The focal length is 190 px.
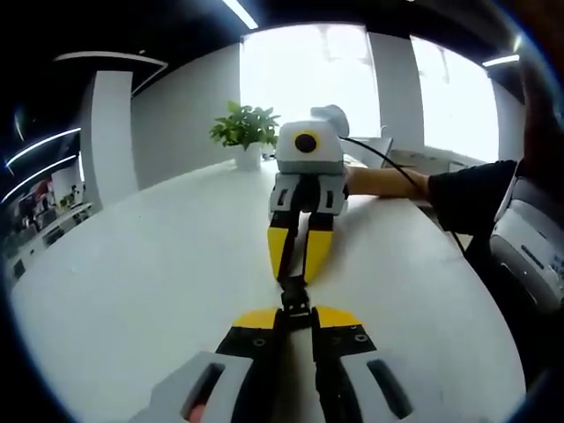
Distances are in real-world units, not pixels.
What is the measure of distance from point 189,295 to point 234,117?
2.860 ft

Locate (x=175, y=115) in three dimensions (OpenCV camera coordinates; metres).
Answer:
(-1.673, -1.537, 2.015)

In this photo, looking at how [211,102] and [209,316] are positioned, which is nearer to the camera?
[209,316]

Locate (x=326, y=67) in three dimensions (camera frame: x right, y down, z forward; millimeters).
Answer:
(426, -1841, 1639)

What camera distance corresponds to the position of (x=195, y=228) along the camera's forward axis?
28.5cm

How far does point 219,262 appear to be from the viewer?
19.8cm

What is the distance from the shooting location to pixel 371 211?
11.58 inches

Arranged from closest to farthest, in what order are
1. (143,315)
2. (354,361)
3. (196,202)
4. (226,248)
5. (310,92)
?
(354,361)
(143,315)
(226,248)
(196,202)
(310,92)

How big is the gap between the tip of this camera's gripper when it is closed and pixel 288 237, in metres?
0.065

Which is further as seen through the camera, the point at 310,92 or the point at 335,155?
the point at 310,92

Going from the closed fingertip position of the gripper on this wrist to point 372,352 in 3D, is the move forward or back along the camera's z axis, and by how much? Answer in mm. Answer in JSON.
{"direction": "back", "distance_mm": 67}

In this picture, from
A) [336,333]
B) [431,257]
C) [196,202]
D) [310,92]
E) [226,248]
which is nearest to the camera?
[336,333]

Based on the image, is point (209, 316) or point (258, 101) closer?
point (209, 316)

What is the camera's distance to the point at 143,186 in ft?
7.995

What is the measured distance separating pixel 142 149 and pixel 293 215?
11.389ft

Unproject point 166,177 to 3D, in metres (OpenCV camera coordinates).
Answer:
(-1.977, -0.698, 2.429)

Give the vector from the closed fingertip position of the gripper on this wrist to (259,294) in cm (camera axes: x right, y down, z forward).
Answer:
(-2.4, 1.3, 2.7)

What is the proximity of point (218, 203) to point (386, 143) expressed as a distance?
88.6cm

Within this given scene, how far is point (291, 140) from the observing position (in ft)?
0.534

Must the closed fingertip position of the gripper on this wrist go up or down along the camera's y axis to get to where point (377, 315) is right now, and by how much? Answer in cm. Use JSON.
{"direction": "down", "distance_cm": 2.1}

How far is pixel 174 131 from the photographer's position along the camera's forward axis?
2120mm

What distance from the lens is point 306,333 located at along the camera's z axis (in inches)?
4.45

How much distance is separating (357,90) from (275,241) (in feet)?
7.717

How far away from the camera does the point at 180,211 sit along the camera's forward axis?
0.380 metres

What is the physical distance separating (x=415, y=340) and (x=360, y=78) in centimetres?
249.6

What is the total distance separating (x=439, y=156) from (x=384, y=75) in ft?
4.143

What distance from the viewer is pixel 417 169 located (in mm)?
1893
